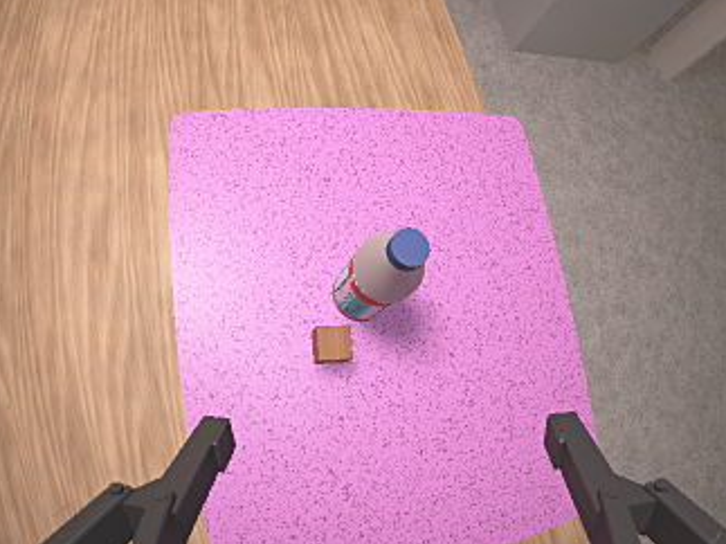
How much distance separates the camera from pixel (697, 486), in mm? I'd estimate 1303 millimeters.
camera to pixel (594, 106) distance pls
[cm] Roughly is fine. 162 centimeters.
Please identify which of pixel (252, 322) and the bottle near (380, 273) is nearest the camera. The bottle near (380, 273) is closer to the camera.
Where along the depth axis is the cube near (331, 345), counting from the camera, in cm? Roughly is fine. It's roughly 44 centimeters from the lens.
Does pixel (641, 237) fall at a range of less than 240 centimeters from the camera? Yes
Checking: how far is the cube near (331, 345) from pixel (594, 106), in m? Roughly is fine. Straight line: 1.62 meters.
